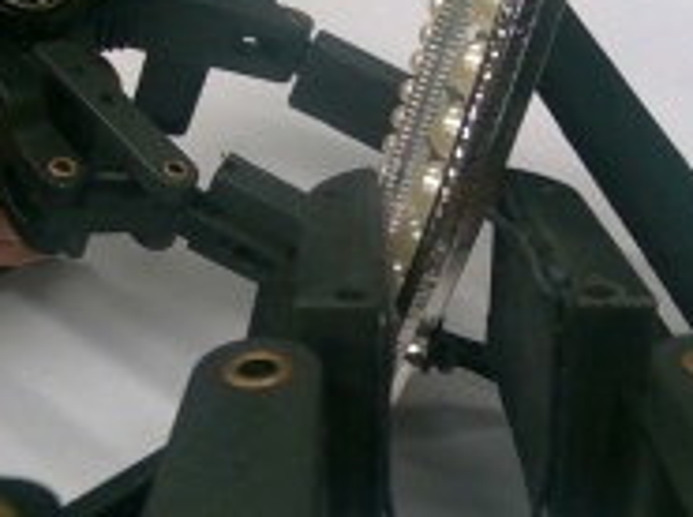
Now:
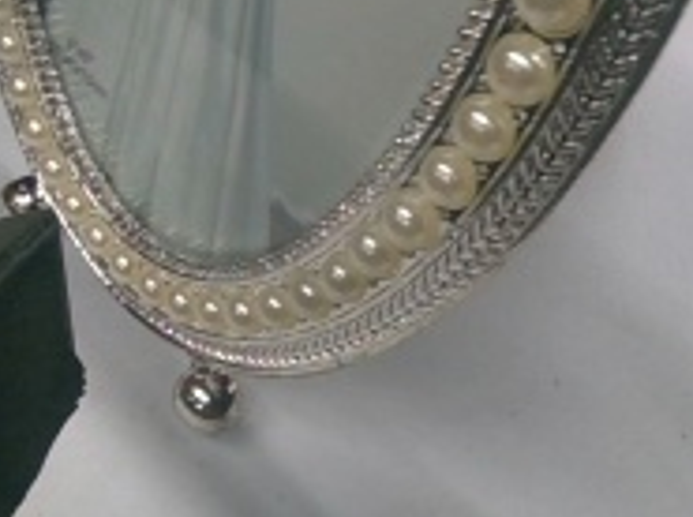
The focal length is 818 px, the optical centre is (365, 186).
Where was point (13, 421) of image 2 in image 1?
on the gripper
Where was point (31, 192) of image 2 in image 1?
hidden
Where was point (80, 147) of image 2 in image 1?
hidden
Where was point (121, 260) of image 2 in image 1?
hidden
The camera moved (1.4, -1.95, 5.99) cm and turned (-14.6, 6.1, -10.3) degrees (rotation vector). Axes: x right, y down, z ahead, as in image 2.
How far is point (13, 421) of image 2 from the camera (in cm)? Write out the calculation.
Same point in image 1: it moves with the camera, so can't triangulate
Estimated depth: about 7.5 cm
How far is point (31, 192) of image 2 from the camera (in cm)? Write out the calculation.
Same point in image 1: hidden, so can't triangulate
Estimated depth: about 15.9 cm
